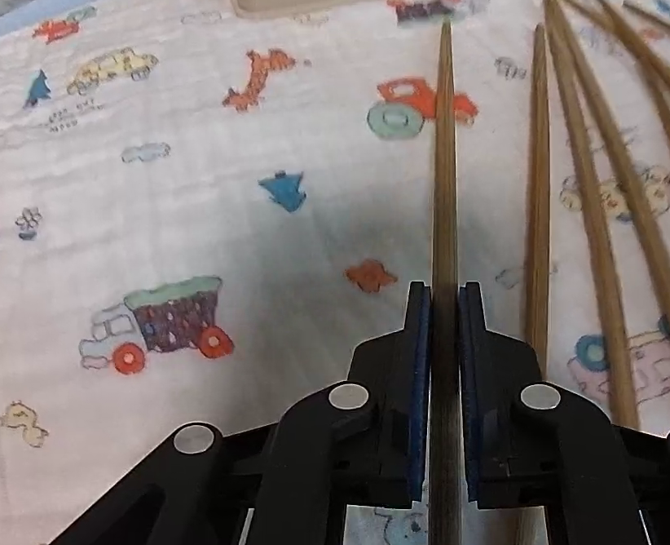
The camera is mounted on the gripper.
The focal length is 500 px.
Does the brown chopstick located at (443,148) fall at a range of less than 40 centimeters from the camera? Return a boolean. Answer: True
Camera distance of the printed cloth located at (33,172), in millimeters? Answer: ~189 millimeters.
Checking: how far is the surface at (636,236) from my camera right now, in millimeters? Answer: ~158 millimeters.
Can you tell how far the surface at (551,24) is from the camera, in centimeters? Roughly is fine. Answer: ~22 centimeters.
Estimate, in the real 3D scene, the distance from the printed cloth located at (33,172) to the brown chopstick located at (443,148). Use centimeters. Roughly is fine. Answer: ~18 centimeters.
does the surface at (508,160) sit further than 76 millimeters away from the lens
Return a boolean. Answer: True
